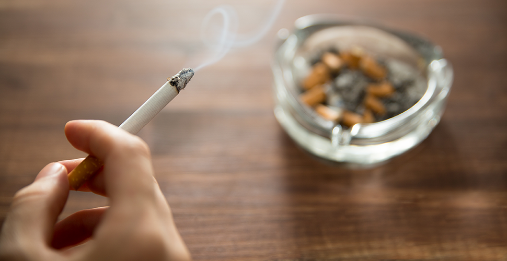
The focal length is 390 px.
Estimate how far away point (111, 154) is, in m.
0.130
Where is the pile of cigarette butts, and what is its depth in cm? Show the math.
Location: (358, 87)
Endpoints: (300, 84), (423, 91)
Apparent span = sqrt((423 - 300)^2 + (91 - 84)^2) = 123 px
True span ≈ 7.9 cm
Depth = focal length * true span / apparent span = 390 * 7.9 / 123 = 25.0 cm
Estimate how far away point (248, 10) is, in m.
0.325
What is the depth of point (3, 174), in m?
0.229
